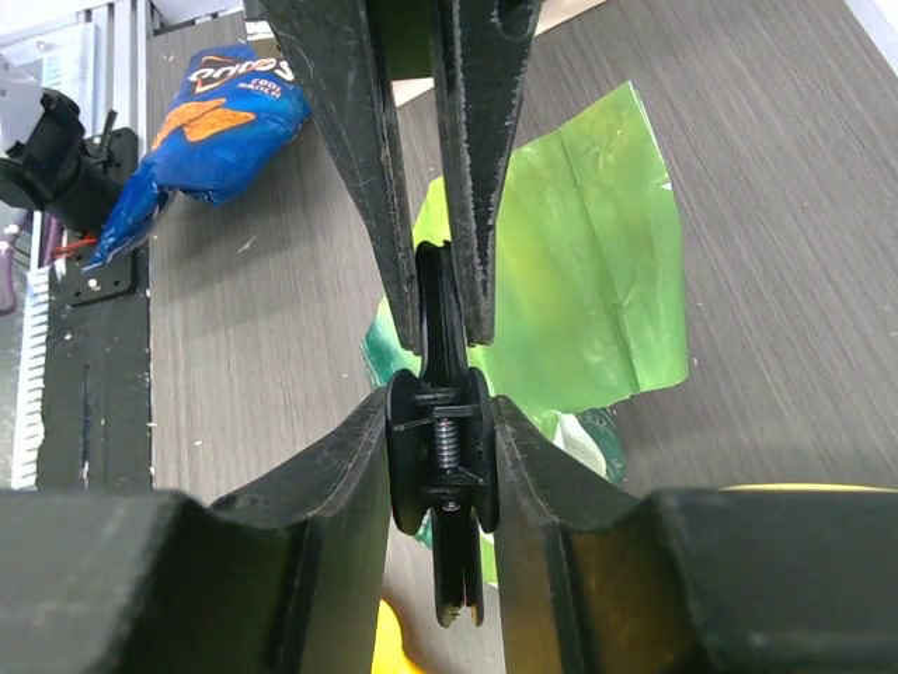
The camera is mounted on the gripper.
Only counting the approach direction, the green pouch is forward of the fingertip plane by 8.2cm.
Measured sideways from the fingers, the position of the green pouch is 6.4cm right.
